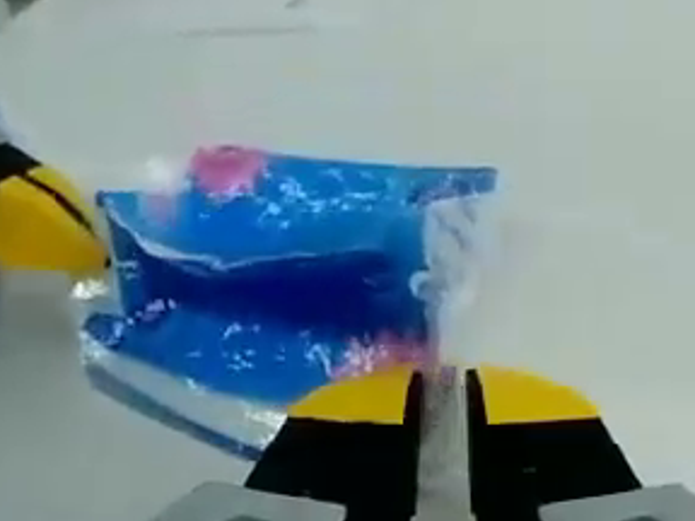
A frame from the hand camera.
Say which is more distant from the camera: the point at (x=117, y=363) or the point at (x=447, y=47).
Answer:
point at (x=447, y=47)
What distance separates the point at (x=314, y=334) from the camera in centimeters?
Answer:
15.1
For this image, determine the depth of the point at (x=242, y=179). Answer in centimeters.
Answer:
18.3
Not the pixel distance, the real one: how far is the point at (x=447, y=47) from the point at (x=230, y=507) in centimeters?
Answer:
22.7
